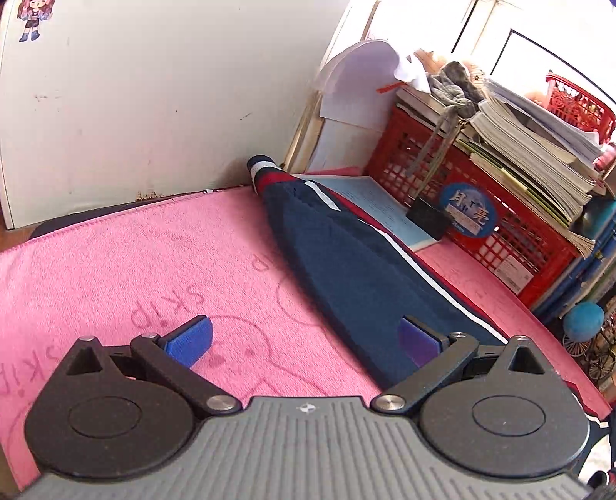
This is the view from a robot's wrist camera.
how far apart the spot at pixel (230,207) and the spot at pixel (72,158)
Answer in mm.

152 millimeters

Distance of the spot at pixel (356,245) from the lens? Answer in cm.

24.8 centimeters

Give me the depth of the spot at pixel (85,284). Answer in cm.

14.0 centimeters

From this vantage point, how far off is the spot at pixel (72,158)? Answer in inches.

6.1 inches

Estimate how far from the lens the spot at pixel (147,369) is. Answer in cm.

7.3 centimeters

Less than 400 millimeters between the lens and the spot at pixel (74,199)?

yes

